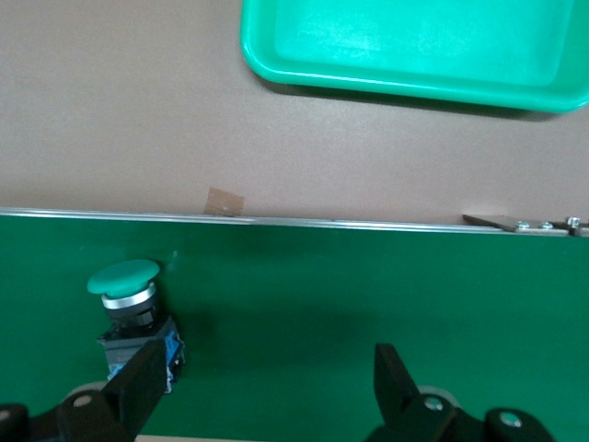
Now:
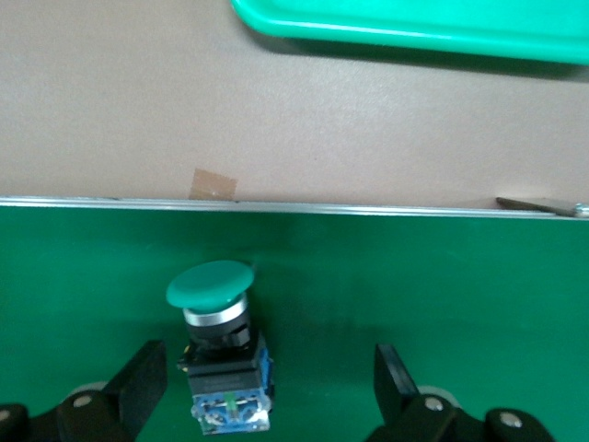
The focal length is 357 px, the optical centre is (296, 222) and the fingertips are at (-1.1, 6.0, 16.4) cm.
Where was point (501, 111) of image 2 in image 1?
[465, 144]
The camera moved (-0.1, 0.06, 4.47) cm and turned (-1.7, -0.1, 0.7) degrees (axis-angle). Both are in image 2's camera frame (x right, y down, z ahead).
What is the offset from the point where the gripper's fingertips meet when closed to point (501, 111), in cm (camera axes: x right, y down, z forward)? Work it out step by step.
Match in image 1: (465, 144)
Lens distortion: small
Corrected for the turn = (465, 144) rotated by (1.7, 0.1, -0.7) degrees = (466, 131)
Shift in x = 466 − 501 = -35 px
Pixels from centre = 466 − 296 = 170 px
Depth = (focal length × move right − pixels from centre × move ahead) ÷ shift = (357 × (-0.1) − 170 × 4.47) ÷ (-35) = (-35.7 − 759.9) ÷ (-35) = -795.6 ÷ (-35) = 22.7 cm
Right of the camera = (x − centre x) × depth ÷ focal length = (501 − 296) × 22.7 ÷ 357 = 13.0 cm
Down from the camera = (y − centre y) × depth ÷ focal length = (111 − 222) × 22.7 ÷ 357 = -7.1 cm
Offset = (right, down, depth) − fingertips = (13.0, -7.1, 22.7) − (-1.1, 6.0, 16.4) = (14.1, -13.1, 6.3) cm
Between the fingers? no
